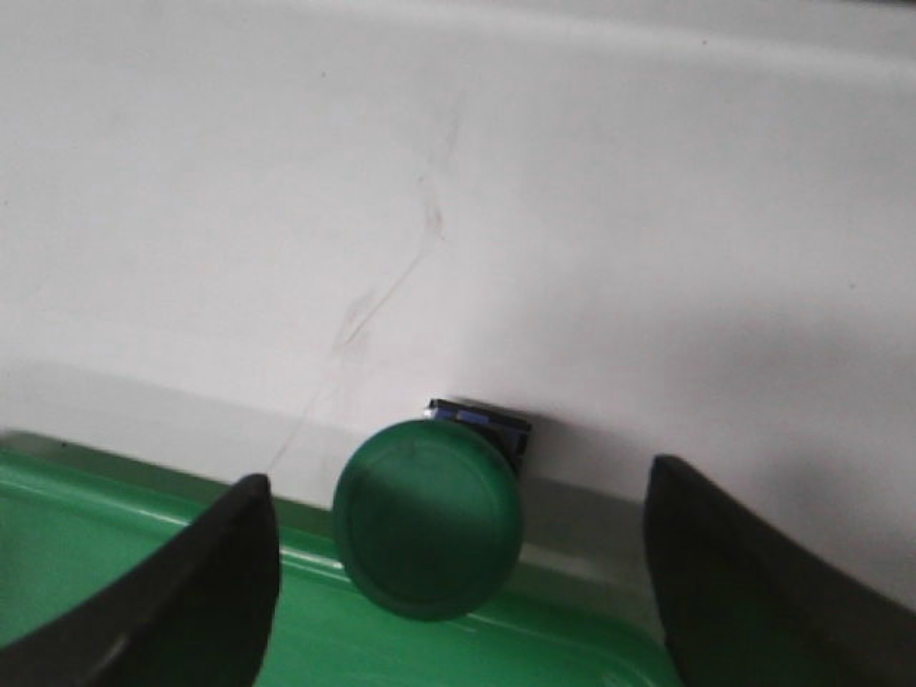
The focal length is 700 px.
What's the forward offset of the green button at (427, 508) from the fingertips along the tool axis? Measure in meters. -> 0.019 m.
